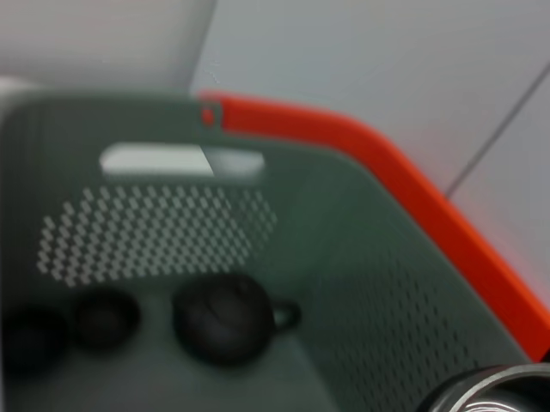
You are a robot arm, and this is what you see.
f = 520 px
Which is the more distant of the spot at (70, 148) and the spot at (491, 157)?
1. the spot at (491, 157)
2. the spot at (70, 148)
1
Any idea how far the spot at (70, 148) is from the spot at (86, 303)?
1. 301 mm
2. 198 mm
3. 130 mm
3
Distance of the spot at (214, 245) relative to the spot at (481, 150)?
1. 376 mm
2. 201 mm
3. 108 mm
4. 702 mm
2
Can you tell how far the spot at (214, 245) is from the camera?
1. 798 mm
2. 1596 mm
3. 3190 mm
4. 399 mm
4
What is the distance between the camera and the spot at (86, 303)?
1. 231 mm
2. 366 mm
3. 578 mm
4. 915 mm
2
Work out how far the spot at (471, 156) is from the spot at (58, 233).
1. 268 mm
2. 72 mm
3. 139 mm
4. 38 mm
1
